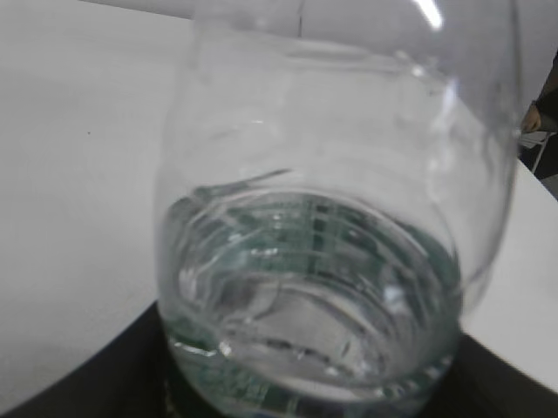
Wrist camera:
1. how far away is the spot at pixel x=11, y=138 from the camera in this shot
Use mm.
267 mm
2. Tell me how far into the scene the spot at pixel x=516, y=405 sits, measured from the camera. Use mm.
68 mm
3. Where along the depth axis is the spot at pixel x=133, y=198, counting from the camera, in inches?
9.3 in
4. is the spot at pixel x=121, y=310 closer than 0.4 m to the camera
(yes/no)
Yes
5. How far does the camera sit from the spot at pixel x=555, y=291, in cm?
22.5 cm
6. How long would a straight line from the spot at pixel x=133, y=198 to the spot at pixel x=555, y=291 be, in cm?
22.9 cm
